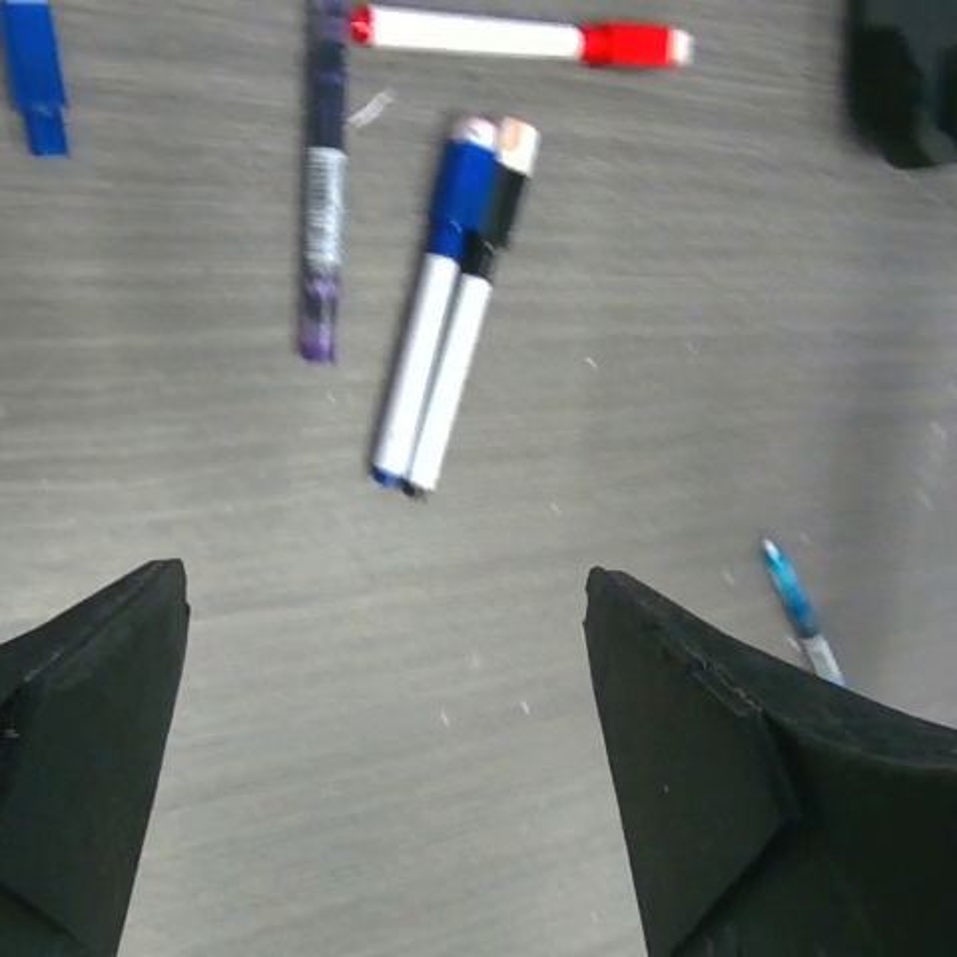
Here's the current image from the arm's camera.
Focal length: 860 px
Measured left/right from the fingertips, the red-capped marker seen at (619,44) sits 6.9 centimetres right.
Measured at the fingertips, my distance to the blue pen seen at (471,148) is 15.1 centimetres.
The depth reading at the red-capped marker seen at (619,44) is 25.8 centimetres.
